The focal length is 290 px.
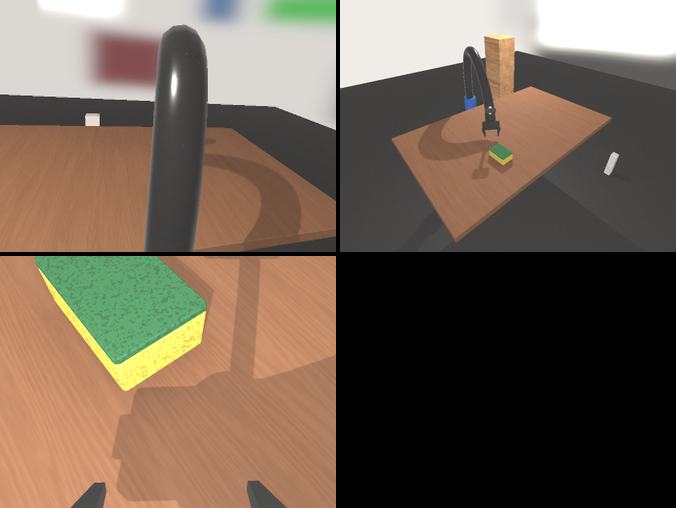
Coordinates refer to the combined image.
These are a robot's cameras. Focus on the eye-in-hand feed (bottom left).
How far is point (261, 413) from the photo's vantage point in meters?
0.185

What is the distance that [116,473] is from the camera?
16.9cm

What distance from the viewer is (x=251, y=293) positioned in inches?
9.17

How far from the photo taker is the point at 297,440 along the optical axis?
0.580 feet

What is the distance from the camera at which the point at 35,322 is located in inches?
8.75

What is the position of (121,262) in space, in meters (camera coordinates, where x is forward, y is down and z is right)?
(0.193, -0.079, -0.031)

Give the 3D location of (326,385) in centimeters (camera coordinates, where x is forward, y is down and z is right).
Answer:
(19.4, 0.3, 10.6)

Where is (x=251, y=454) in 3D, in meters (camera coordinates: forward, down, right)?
(0.173, 0.044, 0.050)

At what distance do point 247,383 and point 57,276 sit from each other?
0.468ft

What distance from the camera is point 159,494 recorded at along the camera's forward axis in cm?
16.3

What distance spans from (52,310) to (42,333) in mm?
22

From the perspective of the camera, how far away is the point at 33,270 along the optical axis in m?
0.248

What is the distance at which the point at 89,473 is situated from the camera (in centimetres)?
16.9

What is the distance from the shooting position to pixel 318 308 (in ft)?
0.737
